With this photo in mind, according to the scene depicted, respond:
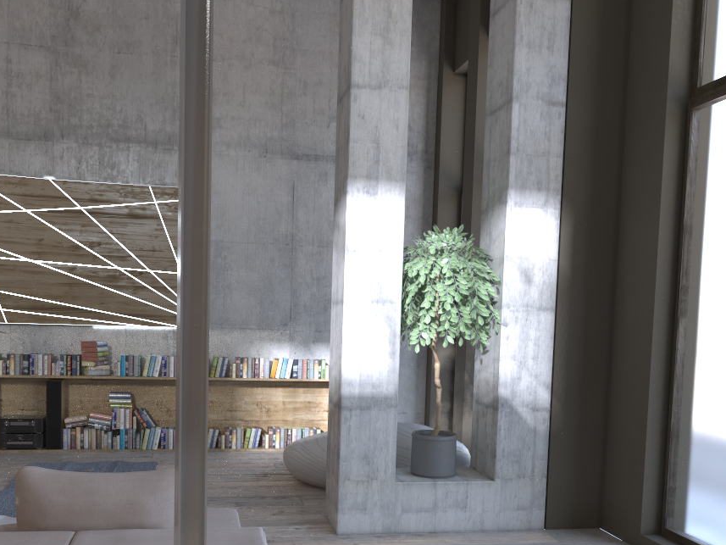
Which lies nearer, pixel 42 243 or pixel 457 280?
pixel 457 280

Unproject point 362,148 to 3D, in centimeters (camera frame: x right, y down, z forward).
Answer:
(-1, -82, 514)

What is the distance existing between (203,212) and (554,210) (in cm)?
421

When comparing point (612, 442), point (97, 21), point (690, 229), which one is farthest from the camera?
point (97, 21)

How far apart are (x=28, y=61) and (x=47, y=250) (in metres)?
1.95

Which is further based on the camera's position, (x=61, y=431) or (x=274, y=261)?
(x=274, y=261)

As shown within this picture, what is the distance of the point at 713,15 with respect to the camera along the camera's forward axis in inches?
197

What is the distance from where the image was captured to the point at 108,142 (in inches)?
317

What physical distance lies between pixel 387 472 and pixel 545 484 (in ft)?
3.94

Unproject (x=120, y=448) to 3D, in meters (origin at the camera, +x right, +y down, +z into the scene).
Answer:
(-2.57, 1.86, 7.64)

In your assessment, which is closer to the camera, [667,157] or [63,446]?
[667,157]

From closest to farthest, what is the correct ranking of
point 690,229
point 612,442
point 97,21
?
1. point 690,229
2. point 612,442
3. point 97,21

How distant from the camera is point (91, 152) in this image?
8018 mm

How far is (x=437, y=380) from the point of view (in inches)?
212

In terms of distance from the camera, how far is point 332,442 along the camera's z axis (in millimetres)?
5273

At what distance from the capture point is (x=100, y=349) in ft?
25.0

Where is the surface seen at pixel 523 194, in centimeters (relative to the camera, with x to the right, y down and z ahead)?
(113, -54, 538)

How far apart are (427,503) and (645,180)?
268 cm

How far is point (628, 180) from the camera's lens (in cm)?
543

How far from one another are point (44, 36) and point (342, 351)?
523 centimetres

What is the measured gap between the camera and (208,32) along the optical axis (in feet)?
5.27

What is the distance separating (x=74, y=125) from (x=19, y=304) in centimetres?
197

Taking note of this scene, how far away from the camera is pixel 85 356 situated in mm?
7596
